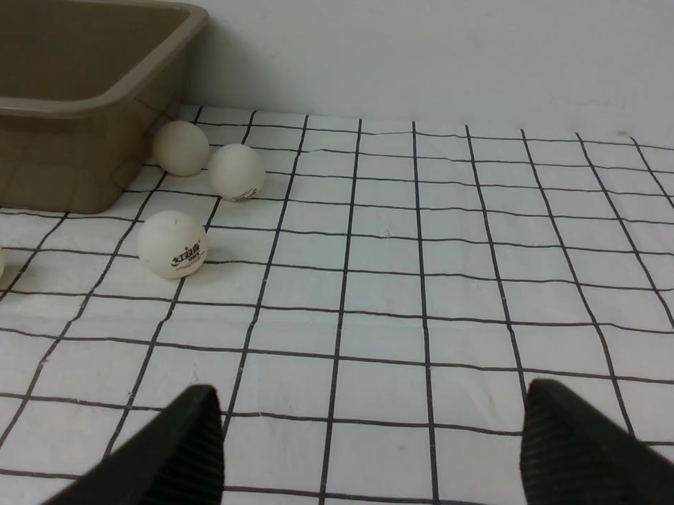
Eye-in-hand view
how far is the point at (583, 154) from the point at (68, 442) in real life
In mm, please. 447
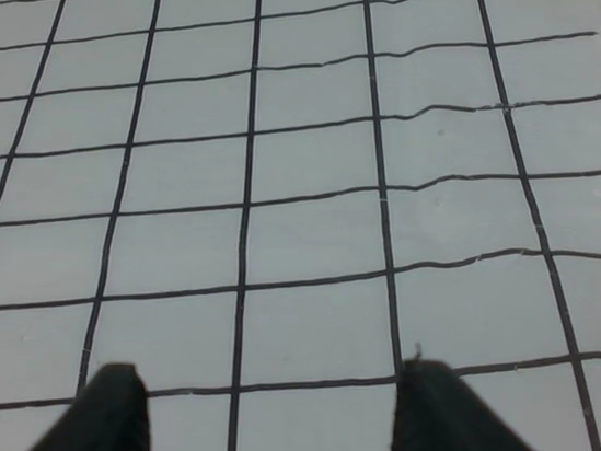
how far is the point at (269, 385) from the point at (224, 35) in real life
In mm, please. 181
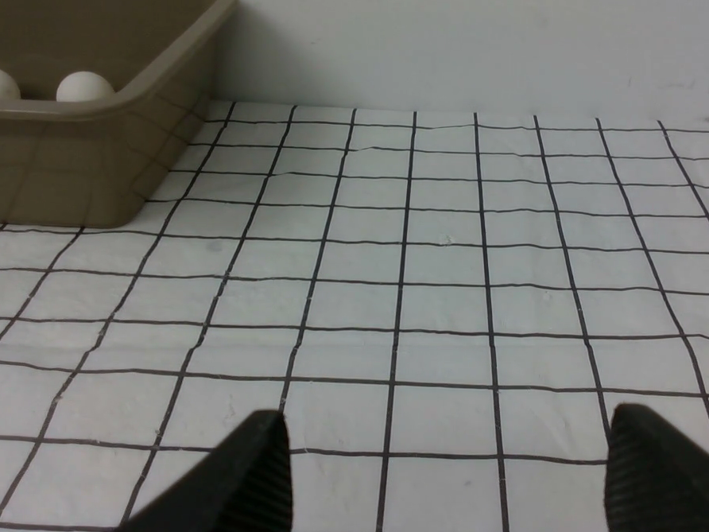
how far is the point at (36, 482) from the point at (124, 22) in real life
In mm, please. 369
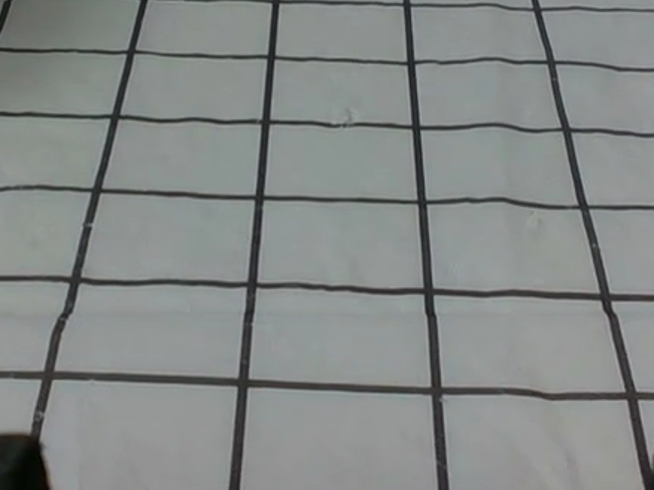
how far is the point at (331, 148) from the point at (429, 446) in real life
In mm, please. 126
